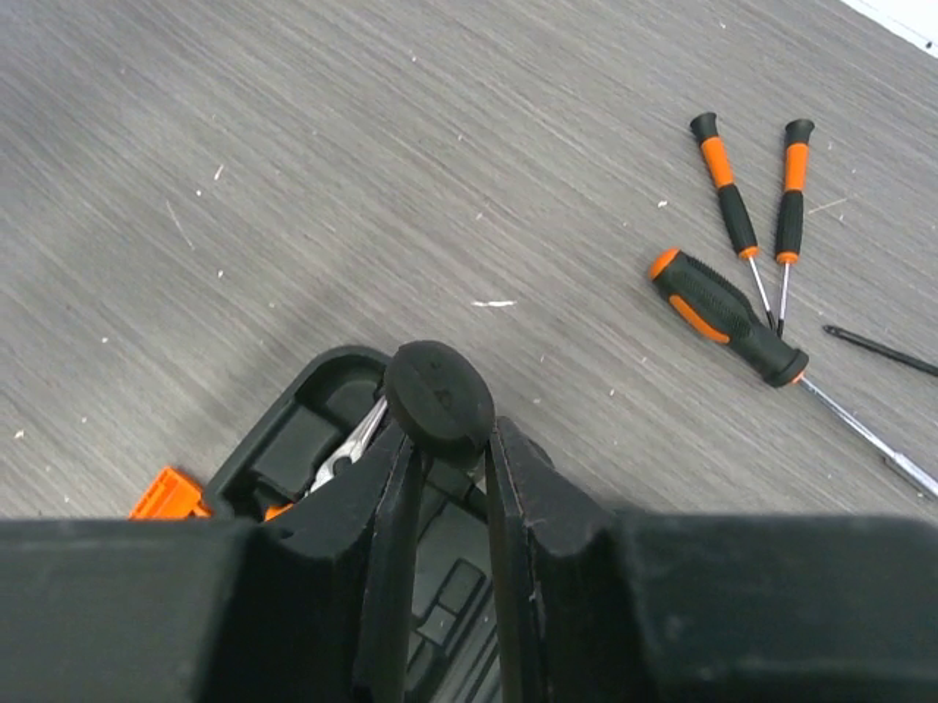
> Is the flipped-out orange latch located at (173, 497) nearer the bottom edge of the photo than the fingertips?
yes
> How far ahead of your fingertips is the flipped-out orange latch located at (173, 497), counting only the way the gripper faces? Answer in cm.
5.2
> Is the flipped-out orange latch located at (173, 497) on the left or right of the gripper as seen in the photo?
left
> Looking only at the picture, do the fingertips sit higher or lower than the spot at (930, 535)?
higher
